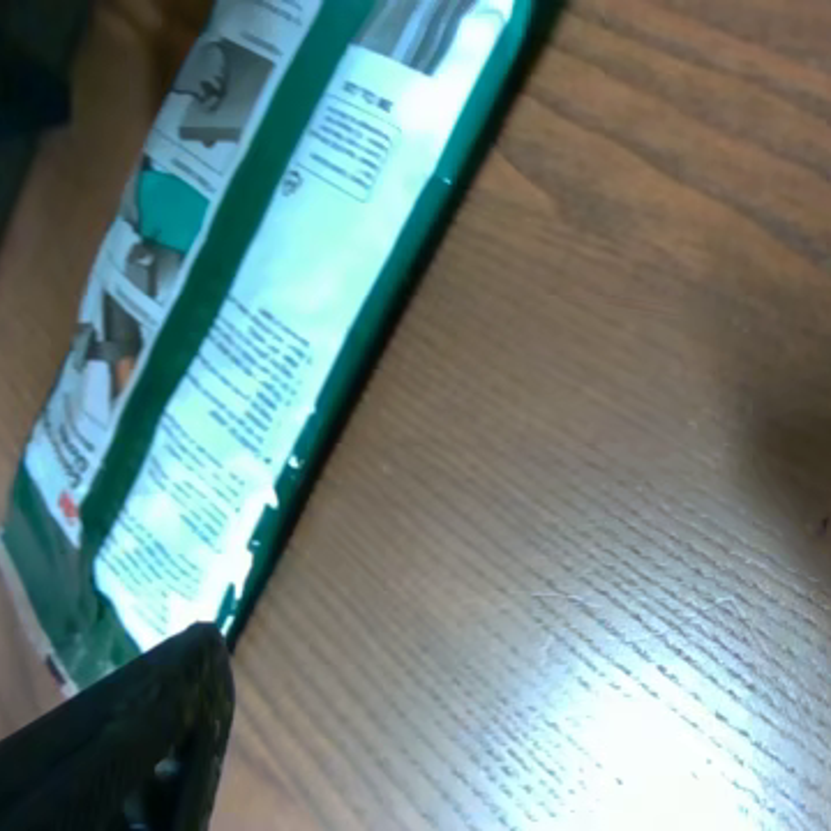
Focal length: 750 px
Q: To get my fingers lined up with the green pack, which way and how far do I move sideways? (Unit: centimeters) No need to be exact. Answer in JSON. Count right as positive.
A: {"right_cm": -6}
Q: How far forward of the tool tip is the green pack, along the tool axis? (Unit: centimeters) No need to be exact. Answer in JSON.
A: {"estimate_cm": 16}
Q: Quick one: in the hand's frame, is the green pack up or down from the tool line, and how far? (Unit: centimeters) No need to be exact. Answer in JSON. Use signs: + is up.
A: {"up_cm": 6}
